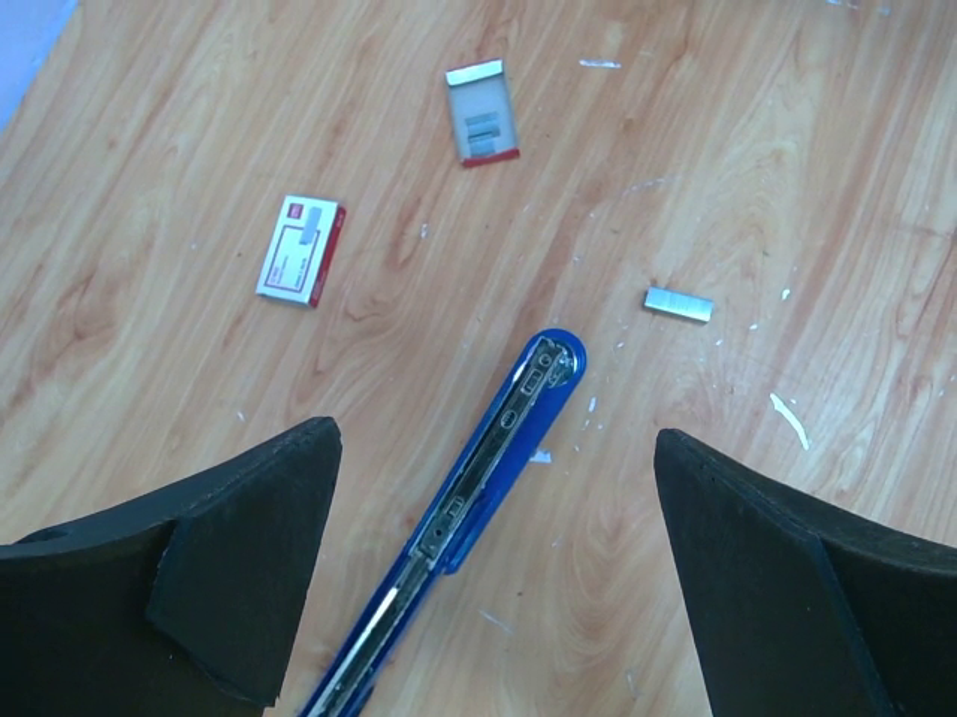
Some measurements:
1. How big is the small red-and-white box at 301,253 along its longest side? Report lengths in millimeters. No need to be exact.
close to 69 mm
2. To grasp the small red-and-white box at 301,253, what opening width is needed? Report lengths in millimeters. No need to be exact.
41 mm wide.
